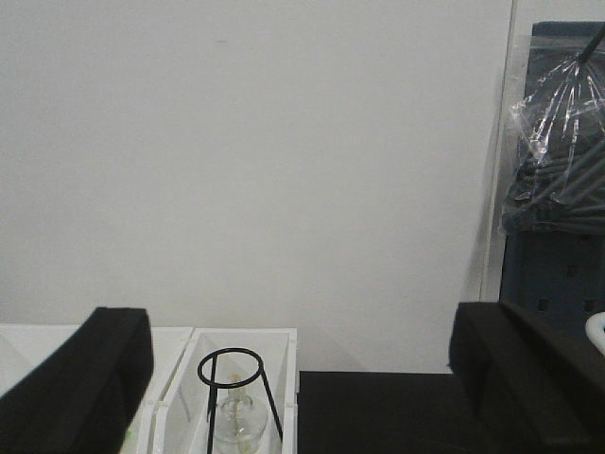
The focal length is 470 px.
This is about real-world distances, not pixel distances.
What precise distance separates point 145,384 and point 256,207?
24.08 inches

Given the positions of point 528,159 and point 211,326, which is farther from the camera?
point 211,326

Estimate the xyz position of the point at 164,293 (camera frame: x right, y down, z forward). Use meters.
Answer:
(-0.227, 0.131, 0.763)

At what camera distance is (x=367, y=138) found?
0.686 meters

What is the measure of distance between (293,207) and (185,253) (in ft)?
0.619

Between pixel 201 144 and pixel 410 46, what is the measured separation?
0.330 metres

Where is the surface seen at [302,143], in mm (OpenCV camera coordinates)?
(-3, -105, 690)

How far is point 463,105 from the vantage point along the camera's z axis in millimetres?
669

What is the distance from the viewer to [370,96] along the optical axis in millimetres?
670

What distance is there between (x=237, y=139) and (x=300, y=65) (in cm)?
14.0

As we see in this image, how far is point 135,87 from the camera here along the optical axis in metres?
0.677

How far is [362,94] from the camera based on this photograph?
26.34 inches

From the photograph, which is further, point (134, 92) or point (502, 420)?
point (134, 92)

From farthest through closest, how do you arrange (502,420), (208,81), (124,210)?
1. (124,210)
2. (208,81)
3. (502,420)

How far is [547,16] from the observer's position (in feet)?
2.050

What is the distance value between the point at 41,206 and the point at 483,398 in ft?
2.556

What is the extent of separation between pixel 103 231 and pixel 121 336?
697mm

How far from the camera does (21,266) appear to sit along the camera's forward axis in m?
0.761

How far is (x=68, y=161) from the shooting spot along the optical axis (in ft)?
2.332

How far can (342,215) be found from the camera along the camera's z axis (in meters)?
0.717

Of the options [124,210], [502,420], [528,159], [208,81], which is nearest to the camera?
[502,420]

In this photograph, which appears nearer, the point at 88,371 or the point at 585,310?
the point at 88,371

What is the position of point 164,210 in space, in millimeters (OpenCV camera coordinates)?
(-216, -5, 725)
